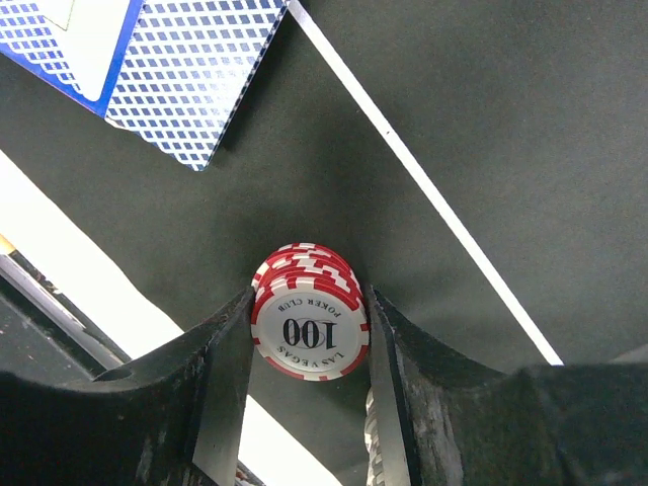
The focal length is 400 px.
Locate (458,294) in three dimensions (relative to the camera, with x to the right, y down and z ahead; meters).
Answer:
(0.050, 0.019, 0.150)

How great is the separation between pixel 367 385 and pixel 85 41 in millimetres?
161

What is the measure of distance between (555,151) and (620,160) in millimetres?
20

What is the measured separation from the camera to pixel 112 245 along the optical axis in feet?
0.542

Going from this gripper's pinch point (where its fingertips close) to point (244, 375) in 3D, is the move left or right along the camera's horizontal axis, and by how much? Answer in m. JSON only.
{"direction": "left", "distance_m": 0.019}

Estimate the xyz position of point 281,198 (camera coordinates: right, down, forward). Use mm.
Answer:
(-16, -17, 145)

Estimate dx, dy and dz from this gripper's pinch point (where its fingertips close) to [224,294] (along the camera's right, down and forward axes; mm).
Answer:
(-37, 1, 18)

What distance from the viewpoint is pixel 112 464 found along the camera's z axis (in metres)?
0.054

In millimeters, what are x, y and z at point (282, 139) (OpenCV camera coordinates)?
(-15, -36, 136)

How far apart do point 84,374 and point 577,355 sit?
0.230 meters

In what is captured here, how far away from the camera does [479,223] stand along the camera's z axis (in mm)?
138

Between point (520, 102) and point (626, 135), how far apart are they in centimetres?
3.3

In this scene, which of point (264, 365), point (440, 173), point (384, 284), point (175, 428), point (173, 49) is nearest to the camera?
point (175, 428)

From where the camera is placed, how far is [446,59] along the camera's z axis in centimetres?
11.9

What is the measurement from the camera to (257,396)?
0.189 meters

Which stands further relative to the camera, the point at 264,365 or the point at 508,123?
the point at 264,365

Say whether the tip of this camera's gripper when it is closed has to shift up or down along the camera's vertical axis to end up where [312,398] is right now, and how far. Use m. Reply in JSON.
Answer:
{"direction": "down", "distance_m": 0.051}

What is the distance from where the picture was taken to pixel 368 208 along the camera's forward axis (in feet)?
0.465

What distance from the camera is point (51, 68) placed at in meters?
0.116

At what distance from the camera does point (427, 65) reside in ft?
0.394

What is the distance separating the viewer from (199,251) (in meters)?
0.160

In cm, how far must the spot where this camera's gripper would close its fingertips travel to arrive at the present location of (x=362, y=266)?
2.3

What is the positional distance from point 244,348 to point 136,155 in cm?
8.3

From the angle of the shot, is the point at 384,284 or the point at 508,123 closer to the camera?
the point at 508,123

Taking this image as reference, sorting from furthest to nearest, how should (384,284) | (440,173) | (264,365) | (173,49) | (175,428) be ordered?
(264,365) → (384,284) → (440,173) → (173,49) → (175,428)
